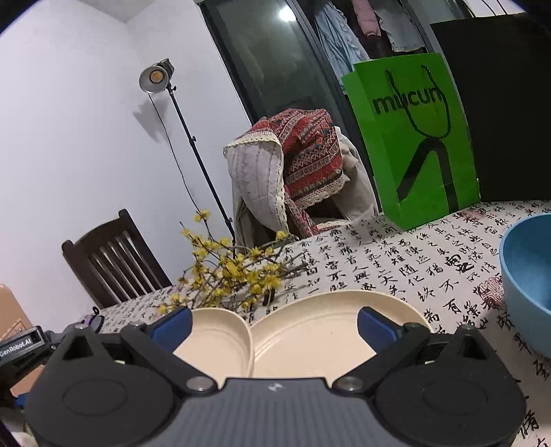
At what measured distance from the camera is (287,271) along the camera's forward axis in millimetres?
398

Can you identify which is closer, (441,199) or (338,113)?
(441,199)

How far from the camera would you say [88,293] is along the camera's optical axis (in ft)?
2.367

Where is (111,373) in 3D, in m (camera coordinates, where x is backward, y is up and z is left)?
(-0.051, -0.033, 0.044)

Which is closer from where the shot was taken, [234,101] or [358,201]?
[358,201]

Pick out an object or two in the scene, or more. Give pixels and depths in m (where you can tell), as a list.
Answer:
- green paper bag [417, 141]: 0.328 m
- blue bowl [527, 275]

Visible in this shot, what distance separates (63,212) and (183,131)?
1.061 m

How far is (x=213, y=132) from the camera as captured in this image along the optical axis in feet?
5.165

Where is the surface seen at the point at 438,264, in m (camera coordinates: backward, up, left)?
(-0.277, -0.021, -0.205)

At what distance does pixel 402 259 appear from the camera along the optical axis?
0.323m

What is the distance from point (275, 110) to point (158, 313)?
5.611ft

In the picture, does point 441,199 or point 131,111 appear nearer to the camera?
point 441,199

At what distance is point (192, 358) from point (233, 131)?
1676mm

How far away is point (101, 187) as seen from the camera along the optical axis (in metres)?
0.936

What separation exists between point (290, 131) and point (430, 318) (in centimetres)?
82.4

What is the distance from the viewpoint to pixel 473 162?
1.090ft

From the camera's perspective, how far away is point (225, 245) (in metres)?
0.386

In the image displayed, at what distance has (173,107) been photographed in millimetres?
1451
